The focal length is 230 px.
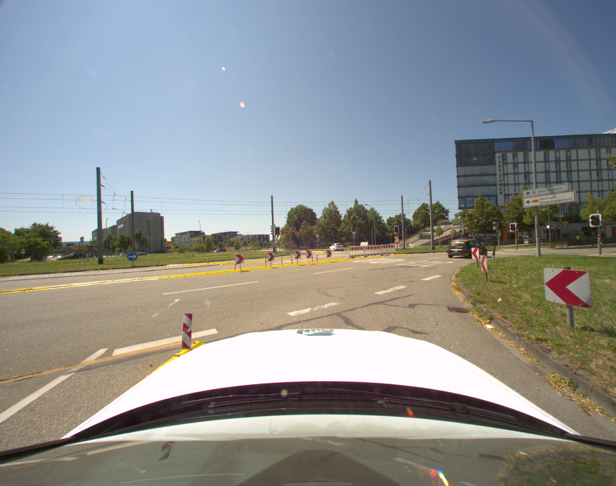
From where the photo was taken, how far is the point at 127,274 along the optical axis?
12309mm

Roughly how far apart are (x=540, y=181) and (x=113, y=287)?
90777 millimetres

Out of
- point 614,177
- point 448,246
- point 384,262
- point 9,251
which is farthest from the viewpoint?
point 614,177

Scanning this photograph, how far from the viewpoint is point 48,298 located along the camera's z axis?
694 cm

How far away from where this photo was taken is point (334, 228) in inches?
2387

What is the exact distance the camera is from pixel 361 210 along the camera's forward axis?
5527 centimetres

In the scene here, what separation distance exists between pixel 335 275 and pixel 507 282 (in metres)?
5.80

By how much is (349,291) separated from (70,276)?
1487cm

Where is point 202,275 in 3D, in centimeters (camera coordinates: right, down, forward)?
(-531, 161, 1110)

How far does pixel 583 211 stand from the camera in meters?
40.4

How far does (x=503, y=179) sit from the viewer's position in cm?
6346

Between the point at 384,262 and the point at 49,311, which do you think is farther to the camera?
the point at 384,262

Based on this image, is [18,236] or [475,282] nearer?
[475,282]

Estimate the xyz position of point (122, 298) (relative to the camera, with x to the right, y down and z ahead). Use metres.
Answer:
(-5.57, 1.64, 6.76)

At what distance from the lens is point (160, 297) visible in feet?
22.2

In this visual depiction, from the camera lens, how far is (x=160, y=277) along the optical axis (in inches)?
411

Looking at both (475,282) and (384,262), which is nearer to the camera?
(475,282)

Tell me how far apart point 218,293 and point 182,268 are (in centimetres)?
931

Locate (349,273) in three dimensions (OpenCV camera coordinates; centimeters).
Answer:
(168, 144, 1053)

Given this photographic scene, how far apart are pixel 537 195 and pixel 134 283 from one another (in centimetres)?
2410

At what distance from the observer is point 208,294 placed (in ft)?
22.5

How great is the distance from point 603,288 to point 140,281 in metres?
15.2

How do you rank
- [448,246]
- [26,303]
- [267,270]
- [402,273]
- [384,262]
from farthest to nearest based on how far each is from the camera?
[448,246]
[384,262]
[267,270]
[402,273]
[26,303]
